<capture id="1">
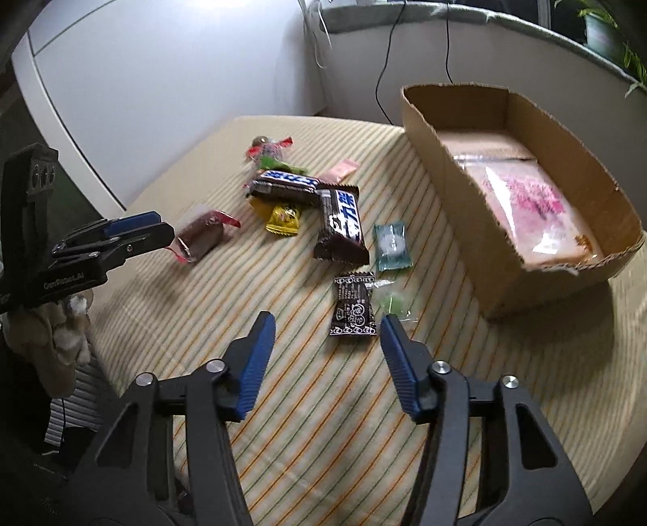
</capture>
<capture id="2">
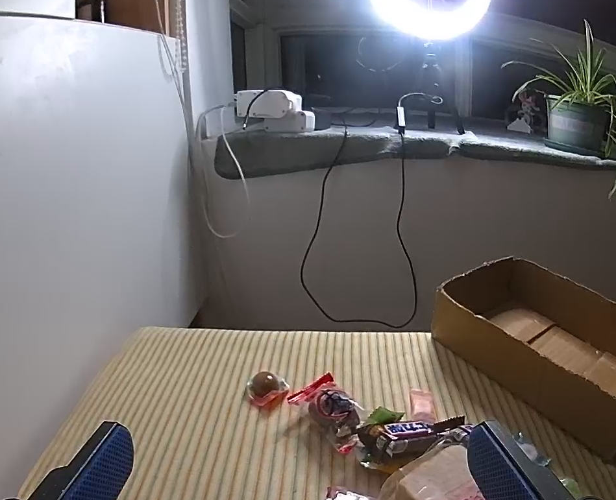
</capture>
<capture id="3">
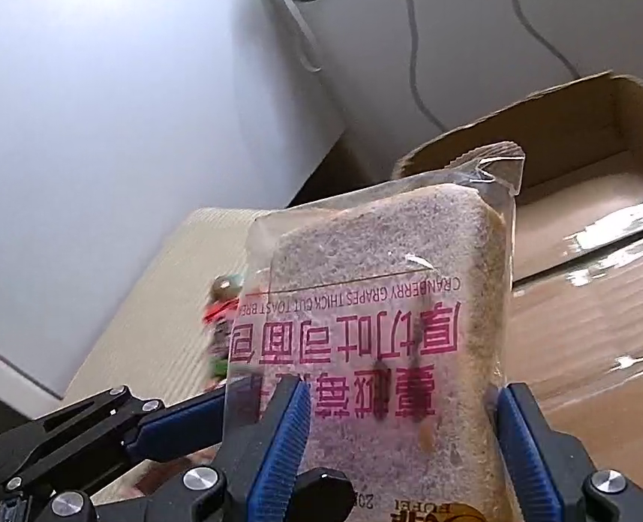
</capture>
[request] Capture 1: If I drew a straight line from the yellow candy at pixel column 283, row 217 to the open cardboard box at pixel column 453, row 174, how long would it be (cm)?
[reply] 13.9 centimetres
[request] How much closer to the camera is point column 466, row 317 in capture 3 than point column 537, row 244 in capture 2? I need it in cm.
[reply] 58.8 centimetres
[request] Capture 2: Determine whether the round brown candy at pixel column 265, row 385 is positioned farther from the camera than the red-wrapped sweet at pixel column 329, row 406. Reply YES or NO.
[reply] YES
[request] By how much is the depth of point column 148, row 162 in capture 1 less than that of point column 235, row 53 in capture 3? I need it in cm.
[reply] 26.1 centimetres
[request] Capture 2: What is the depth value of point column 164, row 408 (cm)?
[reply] 33.1 centimetres
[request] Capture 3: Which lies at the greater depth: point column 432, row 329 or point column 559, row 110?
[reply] point column 559, row 110
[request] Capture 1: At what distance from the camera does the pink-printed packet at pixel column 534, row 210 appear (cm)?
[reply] 11.9 centimetres
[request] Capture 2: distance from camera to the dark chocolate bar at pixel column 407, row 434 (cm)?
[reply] 26.5 centimetres
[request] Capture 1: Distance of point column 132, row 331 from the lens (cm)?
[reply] 18.0 centimetres
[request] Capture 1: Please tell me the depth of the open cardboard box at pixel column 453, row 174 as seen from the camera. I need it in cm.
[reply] 14.4 centimetres
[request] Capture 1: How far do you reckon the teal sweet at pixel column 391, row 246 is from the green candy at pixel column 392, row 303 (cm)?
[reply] 4.3 centimetres
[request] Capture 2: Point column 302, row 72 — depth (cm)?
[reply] 136.7 centimetres
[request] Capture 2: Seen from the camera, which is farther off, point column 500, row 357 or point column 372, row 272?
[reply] point column 372, row 272
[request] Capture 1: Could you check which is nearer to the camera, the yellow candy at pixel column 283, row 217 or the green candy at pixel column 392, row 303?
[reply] the green candy
